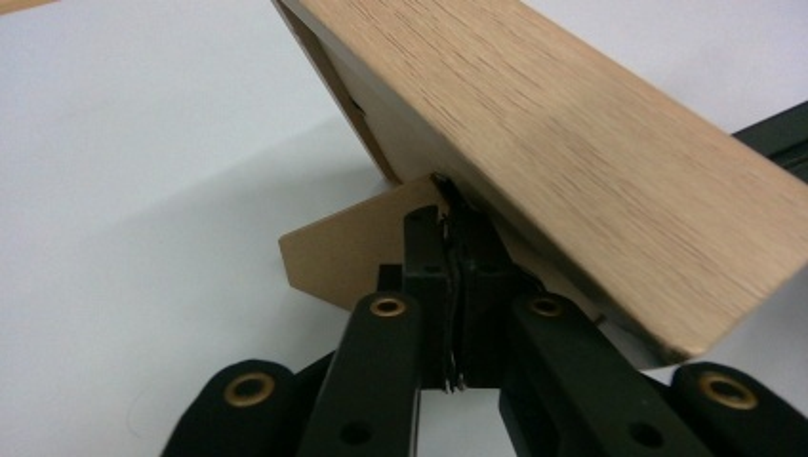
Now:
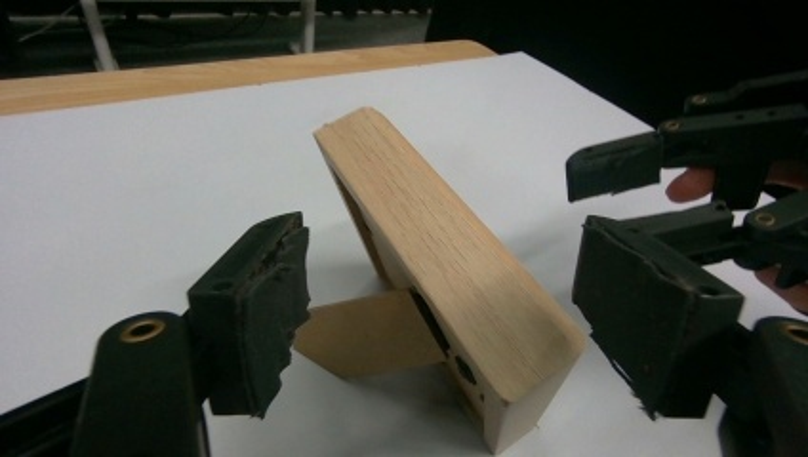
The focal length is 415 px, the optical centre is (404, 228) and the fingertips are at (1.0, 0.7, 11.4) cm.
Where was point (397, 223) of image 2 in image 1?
[395, 48]
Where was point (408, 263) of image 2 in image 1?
[426, 111]
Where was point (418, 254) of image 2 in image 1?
[442, 91]
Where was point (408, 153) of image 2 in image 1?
out of view
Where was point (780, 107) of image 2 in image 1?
out of view
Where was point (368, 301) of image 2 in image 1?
[369, 205]
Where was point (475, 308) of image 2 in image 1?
[563, 160]
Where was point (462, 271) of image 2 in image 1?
[534, 108]
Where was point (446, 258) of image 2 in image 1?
[498, 88]
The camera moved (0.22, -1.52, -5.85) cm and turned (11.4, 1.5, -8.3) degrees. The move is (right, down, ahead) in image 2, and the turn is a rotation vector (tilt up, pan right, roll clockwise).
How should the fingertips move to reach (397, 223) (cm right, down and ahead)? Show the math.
In image 1: (395, 48)
Lens distortion: small
Corrected for the turn = (395, 48) rotated by (-11.4, -1.5, 8.3) degrees = (404, 139)
Shift in y = 139 - 223 = -84 px
Pixels from centre = 139 - 228 = -89 px
Depth = (focal length * move down - pixels from centre * move ahead) / shift = (415 * (-1.52) - (-89) * (-5.85)) / (-84) = (-630.8 - 520.65) / (-84) = -1151.45 / (-84) = 13.7 cm
Right of the camera = (x - centre x) * depth / focal length = (397 - 404) * 13.7 / 415 = -0.2 cm
Down from the camera = (y - centre y) * depth / focal length = (223 - 228) * 13.7 / 415 = -0.2 cm
From the fingertips = (right, down, depth) - fingertips = (-0.2, -0.2, 13.7) - (1.0, 0.7, 11.4) = (-1.2, -0.9, 2.3) cm
Would the fingertips close on that exact spot? no
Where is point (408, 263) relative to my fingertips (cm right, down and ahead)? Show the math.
In image 1: (426, 111)
Lens distortion: small
Corrected for the turn = (426, 111) rotated by (-11.4, -1.5, 8.3) degrees = (425, 200)
Shift in y = 200 - 263 = -63 px
Pixels from centre = 200 - 228 = -28 px
Depth = (focal length * move down - pixels from centre * move ahead) / shift = (415 * (-1.52) - (-28) * (-5.85)) / (-63) = (-630.8 - 163.8) / (-63) = -794.6 / (-63) = 12.6 cm
Right of the camera = (x - centre x) * depth / focal length = (408 - 404) * 12.6 / 415 = 0.1 cm
Down from the camera = (y - centre y) * depth / focal length = (263 - 228) * 12.6 / 415 = 1.1 cm
From the fingertips = (right, down, depth) - fingertips = (0.1, 1.1, 12.6) - (1.0, 0.7, 11.4) = (-0.9, 0.4, 1.2) cm
Would the fingertips close on that exact spot? maybe
